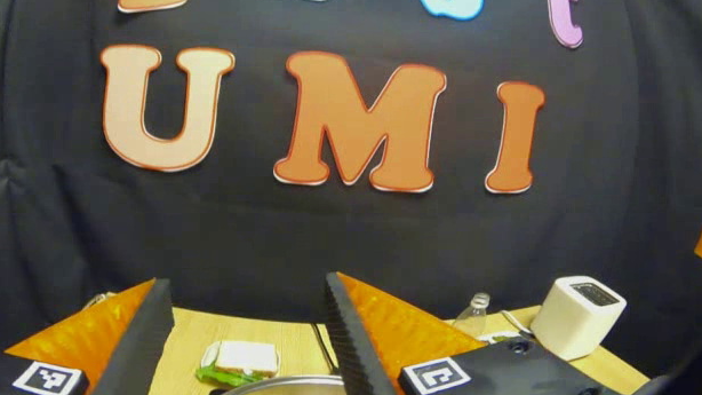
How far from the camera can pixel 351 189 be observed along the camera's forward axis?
78.4 cm

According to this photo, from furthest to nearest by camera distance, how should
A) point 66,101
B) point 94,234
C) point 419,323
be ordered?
point 94,234, point 66,101, point 419,323

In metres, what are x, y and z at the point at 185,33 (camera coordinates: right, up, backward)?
(-0.342, 0.393, -0.645)

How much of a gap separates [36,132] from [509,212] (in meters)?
1.148

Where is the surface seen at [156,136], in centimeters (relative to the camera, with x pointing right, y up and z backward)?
(-41.6, 13.8, -69.2)

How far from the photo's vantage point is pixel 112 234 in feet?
2.473

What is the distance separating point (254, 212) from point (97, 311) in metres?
0.688

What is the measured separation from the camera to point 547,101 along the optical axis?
79.0 centimetres

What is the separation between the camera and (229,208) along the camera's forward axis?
0.768 m

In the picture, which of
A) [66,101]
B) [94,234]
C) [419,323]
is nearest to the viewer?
[419,323]

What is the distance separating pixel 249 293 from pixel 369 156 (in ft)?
1.527

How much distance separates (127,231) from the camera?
75.6 cm

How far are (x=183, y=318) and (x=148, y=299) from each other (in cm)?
79.3

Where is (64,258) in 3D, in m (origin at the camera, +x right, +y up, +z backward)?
(-0.706, -0.232, -0.731)

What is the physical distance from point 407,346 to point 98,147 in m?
0.833

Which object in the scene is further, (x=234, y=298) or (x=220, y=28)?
(x=234, y=298)

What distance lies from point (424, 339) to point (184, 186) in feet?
2.428

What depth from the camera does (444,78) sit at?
0.746 metres

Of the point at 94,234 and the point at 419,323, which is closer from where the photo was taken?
the point at 419,323

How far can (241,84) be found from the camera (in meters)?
0.691

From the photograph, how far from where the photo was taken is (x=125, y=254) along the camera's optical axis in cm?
77.9

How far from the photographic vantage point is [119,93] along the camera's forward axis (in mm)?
643

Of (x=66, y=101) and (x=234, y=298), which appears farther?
(x=234, y=298)
